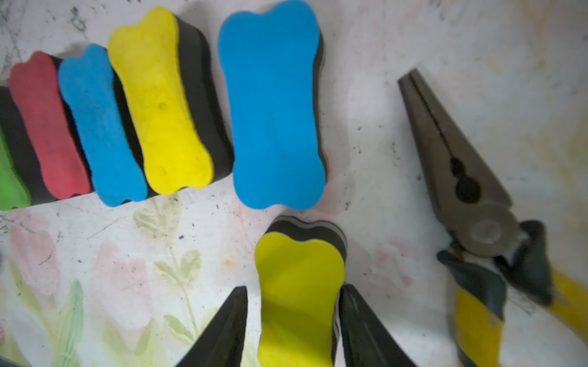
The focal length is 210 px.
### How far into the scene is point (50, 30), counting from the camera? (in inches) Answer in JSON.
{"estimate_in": 4.9}

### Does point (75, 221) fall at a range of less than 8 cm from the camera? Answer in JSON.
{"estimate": false}

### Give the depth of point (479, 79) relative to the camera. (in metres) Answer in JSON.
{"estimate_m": 0.076}

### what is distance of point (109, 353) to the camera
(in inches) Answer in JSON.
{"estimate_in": 6.5}

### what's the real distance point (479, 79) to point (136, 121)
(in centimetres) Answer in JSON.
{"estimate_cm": 14.2}

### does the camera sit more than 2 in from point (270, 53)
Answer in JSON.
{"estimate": true}

